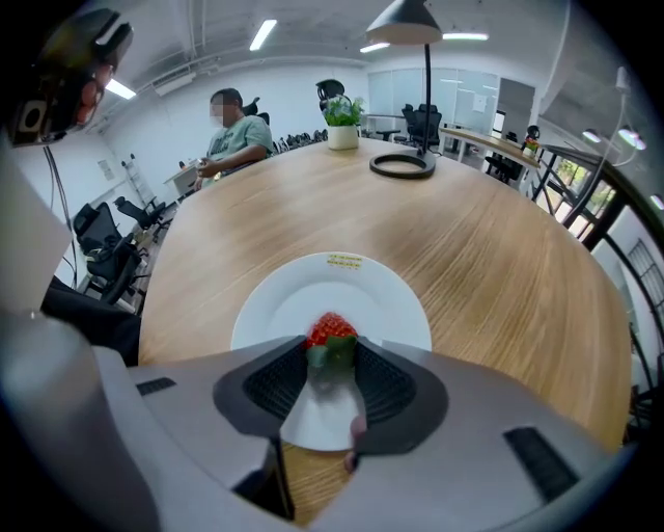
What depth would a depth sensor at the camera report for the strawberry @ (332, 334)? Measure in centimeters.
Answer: 10.3 centimetres.
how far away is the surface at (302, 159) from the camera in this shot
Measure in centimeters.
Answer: 43.8 centimetres.
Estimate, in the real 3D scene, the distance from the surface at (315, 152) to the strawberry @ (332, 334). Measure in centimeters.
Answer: 58.9 centimetres.
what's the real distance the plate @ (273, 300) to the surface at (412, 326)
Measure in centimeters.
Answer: 11.3 centimetres.
